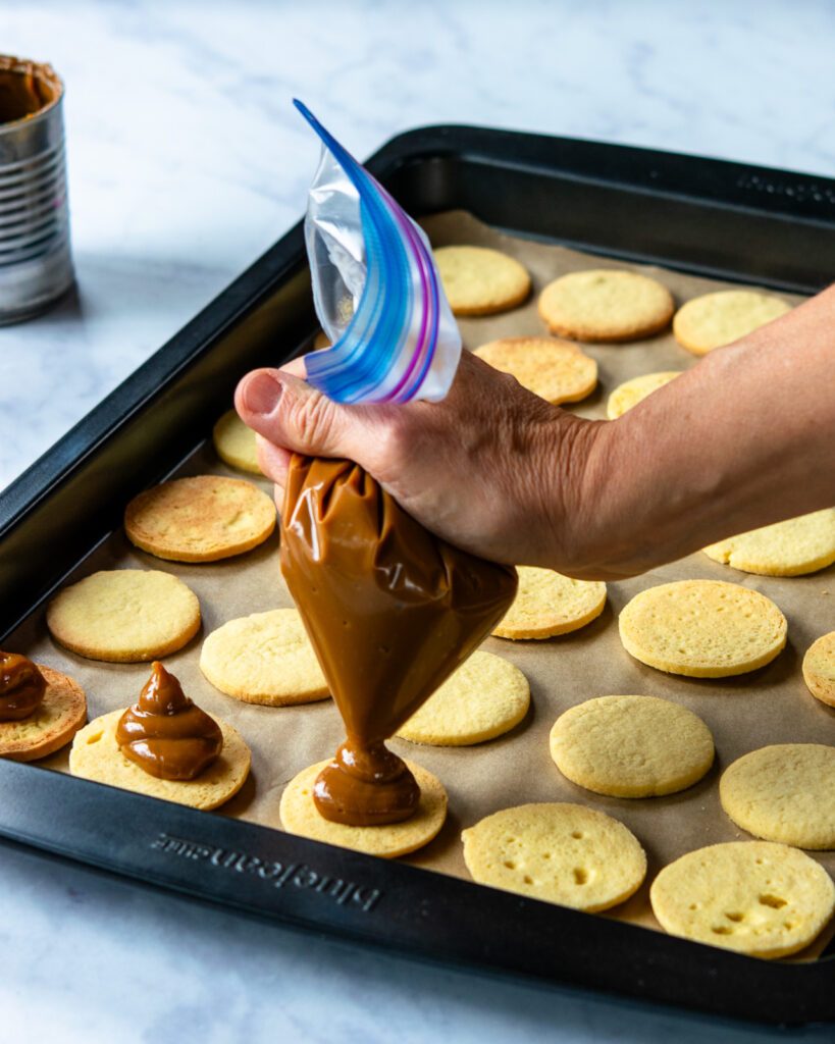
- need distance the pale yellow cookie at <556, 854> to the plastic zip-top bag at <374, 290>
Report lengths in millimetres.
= 214
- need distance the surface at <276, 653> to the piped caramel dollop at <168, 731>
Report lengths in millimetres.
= 87
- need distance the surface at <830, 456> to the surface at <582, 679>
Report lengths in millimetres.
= 207
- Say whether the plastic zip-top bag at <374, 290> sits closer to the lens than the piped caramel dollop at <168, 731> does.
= yes
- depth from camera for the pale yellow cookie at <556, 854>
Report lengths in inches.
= 33.6
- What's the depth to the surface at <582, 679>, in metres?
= 0.961
